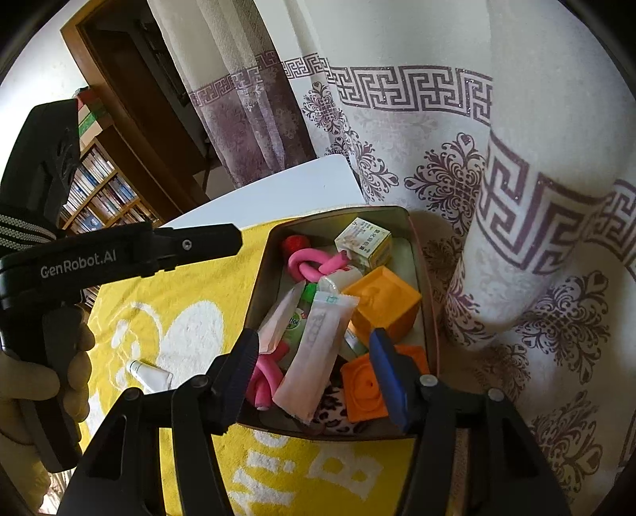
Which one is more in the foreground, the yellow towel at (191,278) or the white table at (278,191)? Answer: the yellow towel
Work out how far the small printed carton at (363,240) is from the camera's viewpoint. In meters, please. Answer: 0.264 m
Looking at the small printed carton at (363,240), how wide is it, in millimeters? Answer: 62 mm
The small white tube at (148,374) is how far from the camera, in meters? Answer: 0.290 m
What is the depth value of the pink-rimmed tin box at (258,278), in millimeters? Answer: 266 mm
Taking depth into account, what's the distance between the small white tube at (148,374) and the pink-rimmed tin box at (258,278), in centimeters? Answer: 24.8 cm
